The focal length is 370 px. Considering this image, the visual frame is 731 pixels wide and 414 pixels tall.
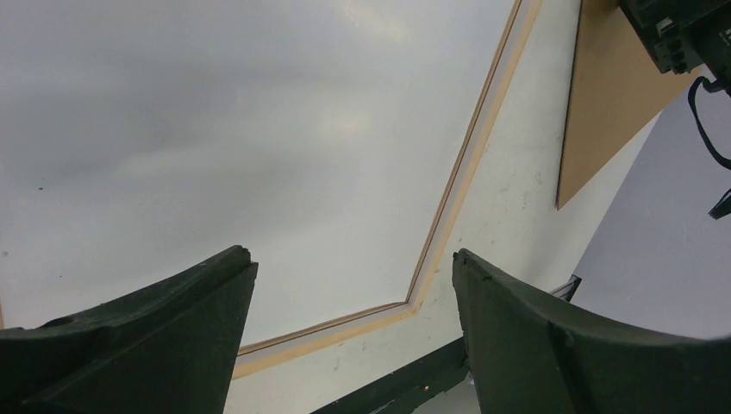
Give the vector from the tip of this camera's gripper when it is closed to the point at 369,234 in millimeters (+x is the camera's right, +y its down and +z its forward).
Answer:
(10, 2, 167)

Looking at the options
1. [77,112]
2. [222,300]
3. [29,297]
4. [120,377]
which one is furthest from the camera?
[29,297]

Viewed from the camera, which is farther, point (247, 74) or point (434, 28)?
point (434, 28)

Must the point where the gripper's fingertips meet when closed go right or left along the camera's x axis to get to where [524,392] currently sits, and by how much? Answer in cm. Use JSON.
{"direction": "right", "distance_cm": 4.0}

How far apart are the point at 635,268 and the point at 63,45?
92.0 centimetres

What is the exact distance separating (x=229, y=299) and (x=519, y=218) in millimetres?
444

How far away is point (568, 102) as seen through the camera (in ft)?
1.377

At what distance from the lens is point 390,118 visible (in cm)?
27.0

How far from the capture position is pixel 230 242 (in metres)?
0.238

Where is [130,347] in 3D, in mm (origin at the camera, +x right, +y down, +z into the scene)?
(-46, 27, 73)

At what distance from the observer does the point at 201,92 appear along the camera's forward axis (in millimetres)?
185

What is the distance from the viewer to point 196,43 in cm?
17.4

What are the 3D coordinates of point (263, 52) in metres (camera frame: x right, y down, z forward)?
(-0.052, -0.084, 0.194)

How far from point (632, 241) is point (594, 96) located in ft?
1.470

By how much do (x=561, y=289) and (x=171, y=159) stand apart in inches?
32.49

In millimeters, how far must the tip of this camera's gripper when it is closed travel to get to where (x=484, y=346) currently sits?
62

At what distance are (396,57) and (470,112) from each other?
0.104m

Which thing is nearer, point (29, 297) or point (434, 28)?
point (29, 297)

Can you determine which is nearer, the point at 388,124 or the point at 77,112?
the point at 77,112

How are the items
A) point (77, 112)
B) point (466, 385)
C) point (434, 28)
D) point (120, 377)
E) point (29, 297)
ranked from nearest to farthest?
point (120, 377)
point (77, 112)
point (29, 297)
point (434, 28)
point (466, 385)

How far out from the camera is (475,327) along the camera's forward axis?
4.64 inches

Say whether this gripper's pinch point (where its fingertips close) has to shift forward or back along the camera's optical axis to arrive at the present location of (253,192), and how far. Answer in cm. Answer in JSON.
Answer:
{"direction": "forward", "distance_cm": 8.1}

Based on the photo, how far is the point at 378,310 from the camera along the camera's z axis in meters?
0.370

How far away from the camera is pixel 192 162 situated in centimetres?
19.9

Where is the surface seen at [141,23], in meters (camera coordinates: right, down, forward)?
(-0.095, -0.080, 0.158)

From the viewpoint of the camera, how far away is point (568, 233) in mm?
644

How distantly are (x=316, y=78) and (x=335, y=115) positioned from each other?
1.10 inches
